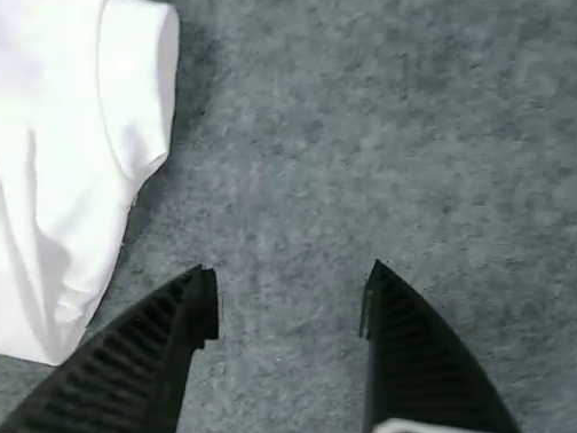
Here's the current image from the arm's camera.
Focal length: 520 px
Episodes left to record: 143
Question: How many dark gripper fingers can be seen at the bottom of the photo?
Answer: There are two dark gripper fingers.

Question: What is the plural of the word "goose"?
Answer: The plural of "goose" is "geese".

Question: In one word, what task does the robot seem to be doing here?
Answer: Folding

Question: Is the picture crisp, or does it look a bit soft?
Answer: The picture looks a bit soft, with little fine detail.

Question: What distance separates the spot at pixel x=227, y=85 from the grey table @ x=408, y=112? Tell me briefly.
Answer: The 3D distance between the spot at pixel x=227, y=85 and the grey table @ x=408, y=112 comes to 6.5 cm.

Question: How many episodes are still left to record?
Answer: 143 episodes

